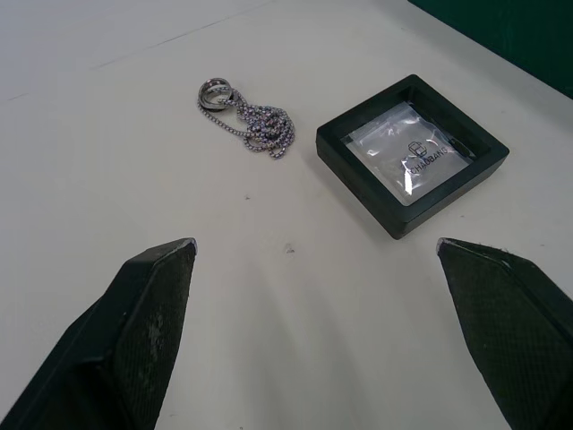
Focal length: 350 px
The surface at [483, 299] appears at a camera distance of 7.9 cm.
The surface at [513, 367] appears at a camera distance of 6.9 cm.
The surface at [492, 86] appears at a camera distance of 21.2 cm.
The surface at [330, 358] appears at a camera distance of 15.2 cm.
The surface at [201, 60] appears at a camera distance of 25.3 cm.
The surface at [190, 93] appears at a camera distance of 23.8 cm.
